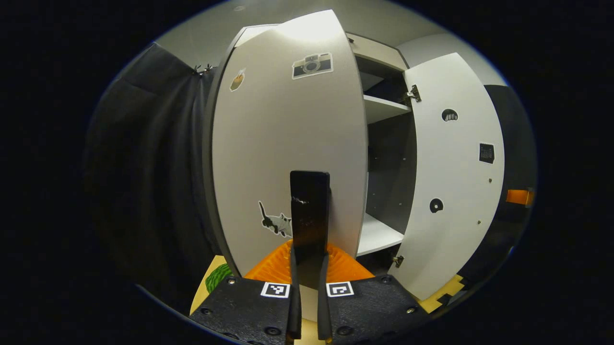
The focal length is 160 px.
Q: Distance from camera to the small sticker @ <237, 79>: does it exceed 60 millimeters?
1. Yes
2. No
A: 1
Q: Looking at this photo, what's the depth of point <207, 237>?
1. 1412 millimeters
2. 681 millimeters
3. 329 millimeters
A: 2
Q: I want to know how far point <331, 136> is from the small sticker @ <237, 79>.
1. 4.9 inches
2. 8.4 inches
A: 1
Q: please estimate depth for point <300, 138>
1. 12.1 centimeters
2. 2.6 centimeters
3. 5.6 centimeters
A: 1
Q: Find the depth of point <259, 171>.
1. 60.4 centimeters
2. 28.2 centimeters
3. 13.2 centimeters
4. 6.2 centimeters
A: 3
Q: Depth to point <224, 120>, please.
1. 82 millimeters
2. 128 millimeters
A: 2
